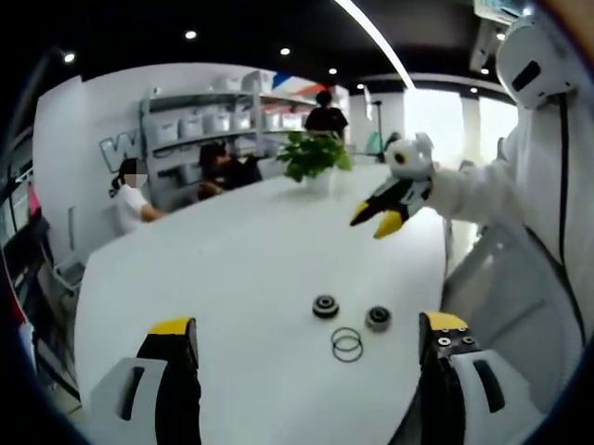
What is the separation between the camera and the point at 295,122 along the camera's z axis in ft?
9.657

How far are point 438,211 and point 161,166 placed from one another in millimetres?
2712

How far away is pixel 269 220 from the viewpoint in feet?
2.286

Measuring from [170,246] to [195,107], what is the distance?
2.380 metres

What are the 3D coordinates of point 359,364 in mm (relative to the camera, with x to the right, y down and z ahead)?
(75, 186, 210)

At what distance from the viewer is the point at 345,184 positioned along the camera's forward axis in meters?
1.094

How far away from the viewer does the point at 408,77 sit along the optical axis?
2.848 meters

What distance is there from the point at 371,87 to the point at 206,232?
5644mm

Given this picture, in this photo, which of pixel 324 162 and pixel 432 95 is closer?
pixel 324 162

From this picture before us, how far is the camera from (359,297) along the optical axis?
1.080 feet

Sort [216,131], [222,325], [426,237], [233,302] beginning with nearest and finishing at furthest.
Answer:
[222,325] < [233,302] < [426,237] < [216,131]

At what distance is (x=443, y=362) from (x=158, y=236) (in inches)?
34.89

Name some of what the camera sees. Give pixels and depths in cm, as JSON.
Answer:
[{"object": "potted plant", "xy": [311, 153], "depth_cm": 83.0}, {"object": "wheels", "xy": [324, 307], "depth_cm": 29.5}]

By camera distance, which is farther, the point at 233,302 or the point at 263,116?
the point at 263,116

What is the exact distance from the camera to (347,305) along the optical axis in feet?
1.032

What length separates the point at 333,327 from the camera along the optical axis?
27.6 cm

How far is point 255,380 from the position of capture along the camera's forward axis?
0.645ft

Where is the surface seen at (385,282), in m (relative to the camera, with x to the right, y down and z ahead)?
(0.162, 0.109, 0.355)
